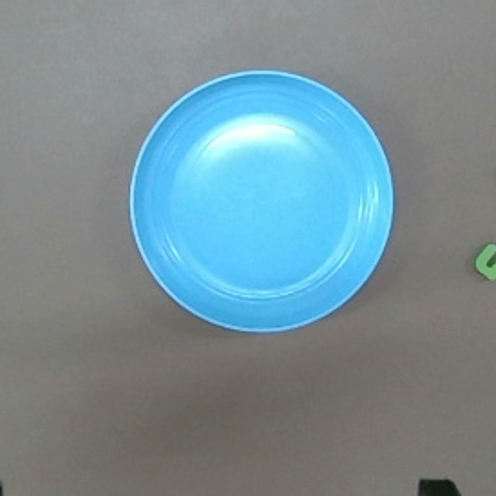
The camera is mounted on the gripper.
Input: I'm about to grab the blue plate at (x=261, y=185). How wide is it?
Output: ~19.7 cm
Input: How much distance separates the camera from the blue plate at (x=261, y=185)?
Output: ~54.4 cm
